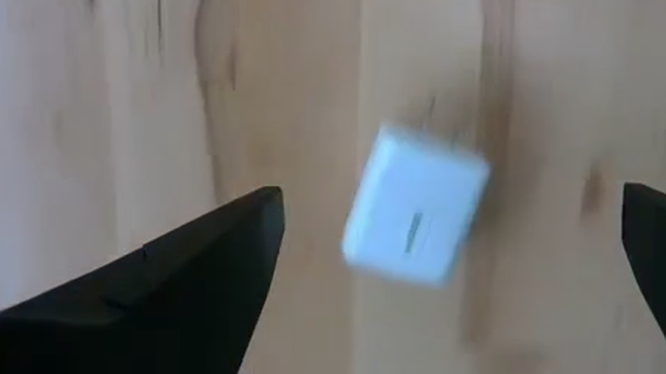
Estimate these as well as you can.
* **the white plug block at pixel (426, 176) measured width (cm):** 4
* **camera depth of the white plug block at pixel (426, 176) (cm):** 16
